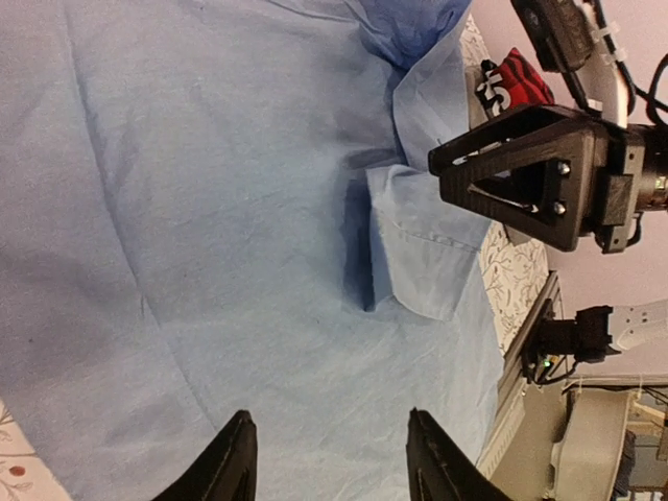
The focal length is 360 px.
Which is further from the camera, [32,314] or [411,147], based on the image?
[411,147]

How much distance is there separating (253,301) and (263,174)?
7.5 centimetres

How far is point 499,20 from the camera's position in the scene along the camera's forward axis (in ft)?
1.93

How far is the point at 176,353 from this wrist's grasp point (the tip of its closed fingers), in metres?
0.10

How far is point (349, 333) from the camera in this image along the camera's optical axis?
23.8 centimetres

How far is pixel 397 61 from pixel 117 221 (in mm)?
300

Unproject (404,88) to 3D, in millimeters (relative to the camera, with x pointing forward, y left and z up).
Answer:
(303, -68, 146)

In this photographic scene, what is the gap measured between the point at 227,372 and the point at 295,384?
47mm

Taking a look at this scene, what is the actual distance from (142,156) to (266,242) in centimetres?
8.6

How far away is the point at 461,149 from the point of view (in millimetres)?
199

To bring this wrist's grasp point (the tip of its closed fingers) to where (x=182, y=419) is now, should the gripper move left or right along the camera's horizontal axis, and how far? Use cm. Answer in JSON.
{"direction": "left", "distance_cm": 7.7}

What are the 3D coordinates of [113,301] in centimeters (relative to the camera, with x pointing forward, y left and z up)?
(14.5, 10.3, -2.6)

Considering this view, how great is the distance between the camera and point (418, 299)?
262mm

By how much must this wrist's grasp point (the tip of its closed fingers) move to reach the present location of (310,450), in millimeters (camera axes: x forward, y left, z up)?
(114, 14, -82)

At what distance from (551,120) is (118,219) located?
9.30 inches

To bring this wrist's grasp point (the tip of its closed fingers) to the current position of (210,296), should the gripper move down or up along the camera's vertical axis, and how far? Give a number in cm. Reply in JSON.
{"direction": "up", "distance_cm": 2.5}

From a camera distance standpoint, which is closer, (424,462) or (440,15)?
(424,462)

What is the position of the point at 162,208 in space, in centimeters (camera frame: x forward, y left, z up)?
(16.8, 8.6, 1.9)

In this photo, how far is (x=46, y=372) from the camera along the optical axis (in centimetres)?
11.8

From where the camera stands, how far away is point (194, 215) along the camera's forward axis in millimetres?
179

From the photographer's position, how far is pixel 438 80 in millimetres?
335

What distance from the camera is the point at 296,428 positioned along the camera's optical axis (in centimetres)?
20.3

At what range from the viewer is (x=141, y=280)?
0.16 m

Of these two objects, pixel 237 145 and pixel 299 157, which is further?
pixel 299 157

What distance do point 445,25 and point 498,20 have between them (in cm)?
48.3

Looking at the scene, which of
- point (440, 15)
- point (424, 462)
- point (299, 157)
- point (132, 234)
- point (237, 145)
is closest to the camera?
point (424, 462)

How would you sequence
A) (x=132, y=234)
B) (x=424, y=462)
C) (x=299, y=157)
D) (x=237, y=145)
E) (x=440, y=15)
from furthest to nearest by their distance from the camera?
(x=440, y=15), (x=299, y=157), (x=237, y=145), (x=132, y=234), (x=424, y=462)
